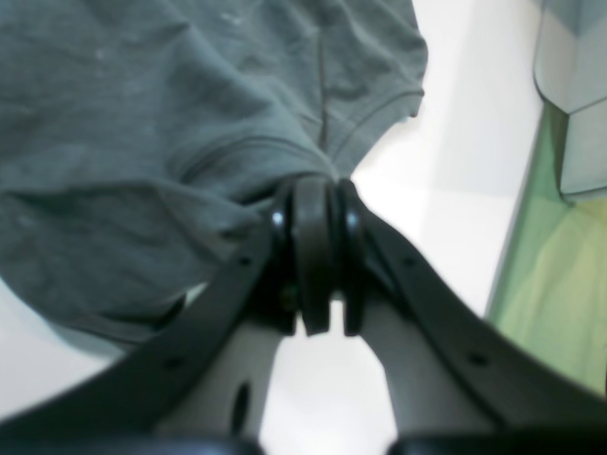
What is the distance between the camera and the t-shirt @ column 98, row 125? Answer in cm. Just the number.
Answer: 20.5
What is the distance between the camera and pixel column 589, row 210? Answer in cm. Just the number.
Answer: 37.3
What is the distance between the camera and pixel column 506, row 120? Answer in cm. Just the number.
Answer: 35.8
What is the distance between the camera and pixel column 302, row 352? Answer in cm. Just the number.
Answer: 24.4
What is the distance between the camera and pixel column 109, row 11? Answer in cm. Just the number.
Answer: 21.6
What is the distance between the camera and pixel column 363, row 108? Answer in cm. Just the number.
Answer: 26.0
